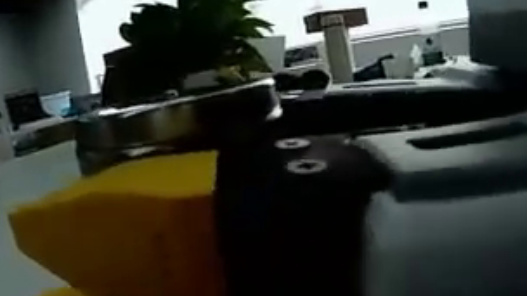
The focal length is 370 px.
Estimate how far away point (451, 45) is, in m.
1.85
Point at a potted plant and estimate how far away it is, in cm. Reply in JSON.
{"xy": [189, 44], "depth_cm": 87.5}
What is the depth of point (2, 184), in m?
0.64
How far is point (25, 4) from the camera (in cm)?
478.3
